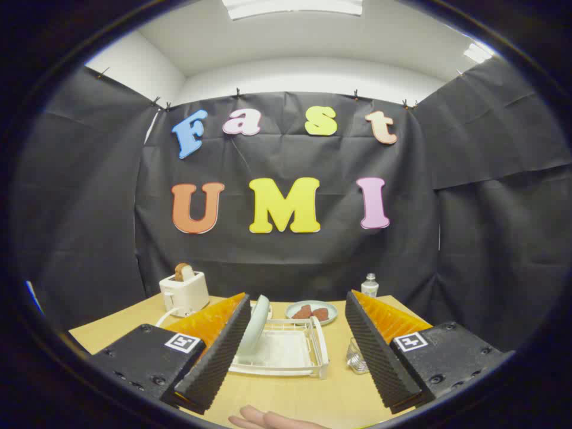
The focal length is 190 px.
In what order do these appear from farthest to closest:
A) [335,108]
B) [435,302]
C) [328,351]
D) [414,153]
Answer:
1. [335,108]
2. [414,153]
3. [435,302]
4. [328,351]

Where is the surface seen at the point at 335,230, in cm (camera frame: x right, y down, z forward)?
(24.0, 8.8, 91.9)

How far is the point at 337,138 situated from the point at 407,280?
39.77 inches

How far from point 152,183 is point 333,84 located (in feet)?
4.782

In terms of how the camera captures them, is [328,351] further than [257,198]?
No

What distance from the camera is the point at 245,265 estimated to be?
0.905 meters

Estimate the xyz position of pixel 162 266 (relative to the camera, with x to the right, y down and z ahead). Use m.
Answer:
(-0.704, 0.323, 0.878)

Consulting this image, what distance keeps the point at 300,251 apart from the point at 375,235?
40.1 cm

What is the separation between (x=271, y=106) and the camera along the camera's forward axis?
1021 millimetres

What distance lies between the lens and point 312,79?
1090 mm

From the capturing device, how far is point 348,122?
101.9 centimetres

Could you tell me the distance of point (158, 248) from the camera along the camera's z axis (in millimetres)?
885

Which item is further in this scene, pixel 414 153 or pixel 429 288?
pixel 414 153

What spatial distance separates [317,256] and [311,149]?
64.8 cm

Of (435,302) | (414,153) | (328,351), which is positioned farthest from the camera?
(414,153)

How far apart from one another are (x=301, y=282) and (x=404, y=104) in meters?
1.607

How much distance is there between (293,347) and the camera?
402 millimetres

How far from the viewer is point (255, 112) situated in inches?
39.72

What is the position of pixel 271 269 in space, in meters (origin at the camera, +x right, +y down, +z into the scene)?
(-0.071, 0.303, 0.901)

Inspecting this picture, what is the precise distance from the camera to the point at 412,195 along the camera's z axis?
905mm

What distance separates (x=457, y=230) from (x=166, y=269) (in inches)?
62.96

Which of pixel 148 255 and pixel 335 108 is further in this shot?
pixel 335 108

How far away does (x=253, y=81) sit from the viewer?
1.085 m
